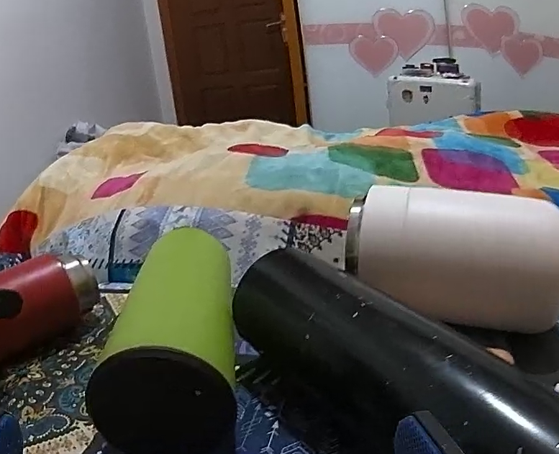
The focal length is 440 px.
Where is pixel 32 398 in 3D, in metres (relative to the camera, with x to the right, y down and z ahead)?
(-0.145, 0.100, 0.220)

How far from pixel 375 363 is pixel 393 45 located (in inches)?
79.49

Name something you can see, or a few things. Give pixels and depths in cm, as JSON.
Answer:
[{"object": "black flask", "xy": [414, 378], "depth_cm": 14.4}, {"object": "colourful quilt", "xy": [435, 169], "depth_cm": 68.6}, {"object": "green cup", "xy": [165, 348], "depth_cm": 15.9}, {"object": "white cup", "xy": [465, 255], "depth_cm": 23.1}]

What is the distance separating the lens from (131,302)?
0.685ft

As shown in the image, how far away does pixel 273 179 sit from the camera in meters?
0.59

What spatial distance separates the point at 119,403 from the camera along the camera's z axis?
160mm

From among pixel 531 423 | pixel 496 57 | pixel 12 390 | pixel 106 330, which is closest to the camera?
pixel 531 423

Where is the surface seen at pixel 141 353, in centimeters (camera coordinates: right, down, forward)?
(-5.1, 4.7, 15.6)

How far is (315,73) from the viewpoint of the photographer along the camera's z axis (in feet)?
6.65

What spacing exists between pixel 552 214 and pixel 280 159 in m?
0.47

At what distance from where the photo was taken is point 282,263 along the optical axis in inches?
8.95

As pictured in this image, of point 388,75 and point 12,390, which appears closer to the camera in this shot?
point 12,390

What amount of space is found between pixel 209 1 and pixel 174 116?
0.81m

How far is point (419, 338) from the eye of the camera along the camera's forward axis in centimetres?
15.8

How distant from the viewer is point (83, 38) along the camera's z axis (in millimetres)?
1965

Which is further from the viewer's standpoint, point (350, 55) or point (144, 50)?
point (144, 50)

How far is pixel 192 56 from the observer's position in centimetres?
268.6

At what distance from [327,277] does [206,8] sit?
2.76 metres
